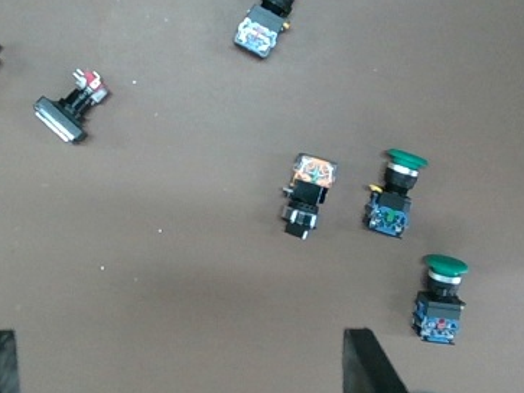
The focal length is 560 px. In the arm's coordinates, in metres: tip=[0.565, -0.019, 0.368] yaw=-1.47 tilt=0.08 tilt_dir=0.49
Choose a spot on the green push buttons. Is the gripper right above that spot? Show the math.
Green push buttons: at (439, 299)
Where the gripper would land: (215, 194)
Error right in the image: about 0.210 m
Error up in the image: about -0.102 m
Image right, in the arm's axes = (cos(yaw), sin(yaw)) = (cos(-1.47), sin(-1.47)) = (0.101, -0.995)
Image up, in the arm's axes = (-sin(yaw), cos(yaw)) = (0.995, 0.101)
Move = error right * image right + error up * image up = 0.210 * (0.101, -0.995) + (-0.102) * (0.995, 0.101) = (-0.080, -0.219) m
Target = tip + move = (0.565, -0.019) + (-0.080, -0.219) = (0.485, -0.238) m
Length of the move = sqrt((-0.080)^2 + (-0.219)^2) = 0.233 m
Lined up (within 0.02 m)? 0.233 >= 0.02, so no
